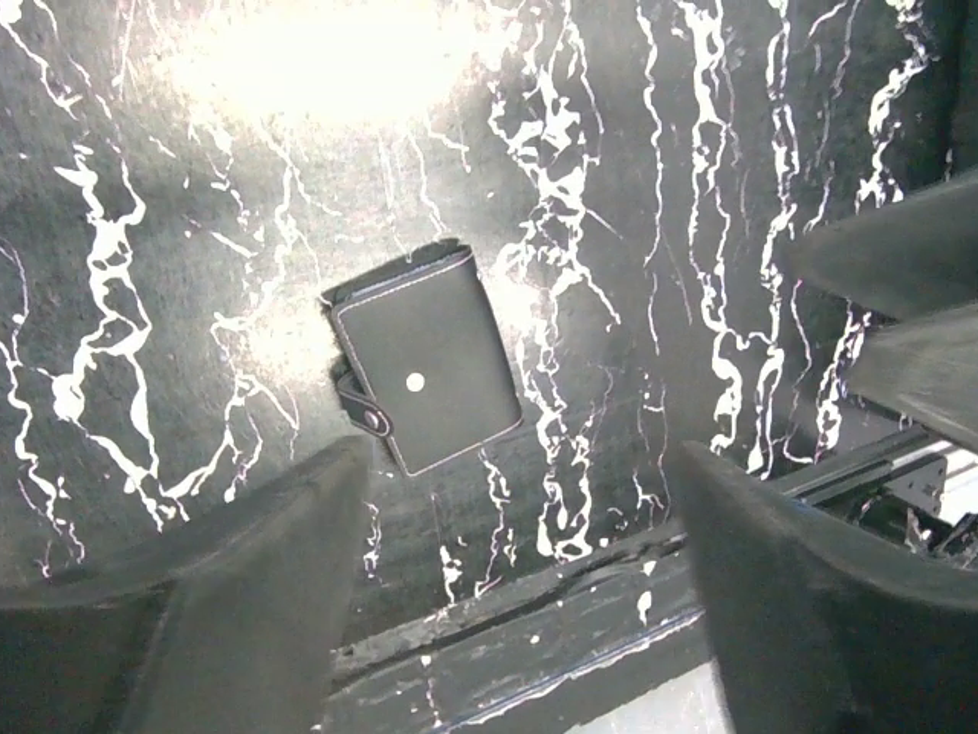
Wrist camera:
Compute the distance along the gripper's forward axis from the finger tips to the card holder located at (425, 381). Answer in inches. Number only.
5.3

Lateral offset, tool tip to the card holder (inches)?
left: 2.0

